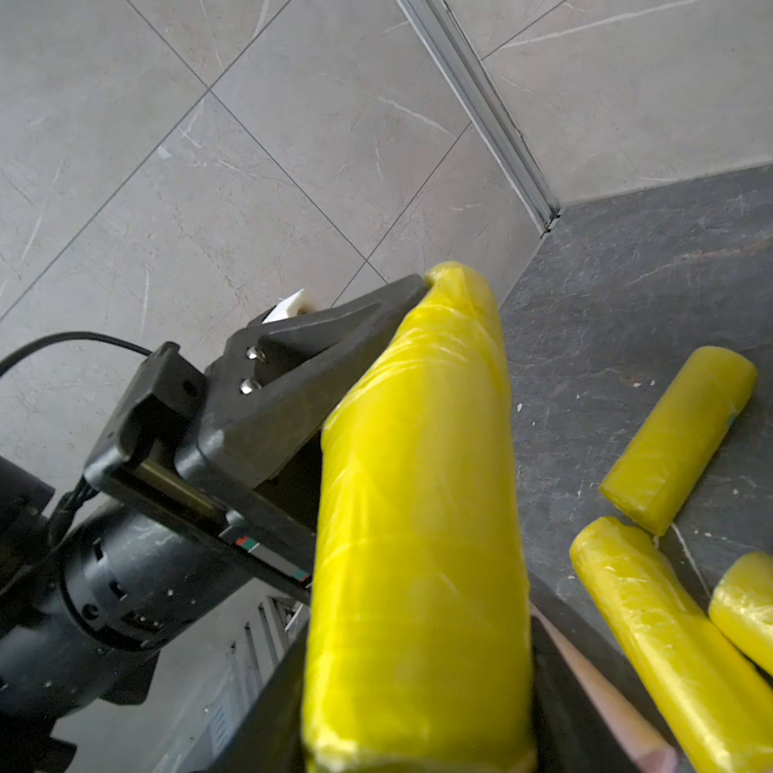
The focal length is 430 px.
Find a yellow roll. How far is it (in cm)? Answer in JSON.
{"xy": [739, 731], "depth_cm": 20.5}
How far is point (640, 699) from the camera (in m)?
0.273
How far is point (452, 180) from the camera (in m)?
0.655
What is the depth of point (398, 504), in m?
0.084
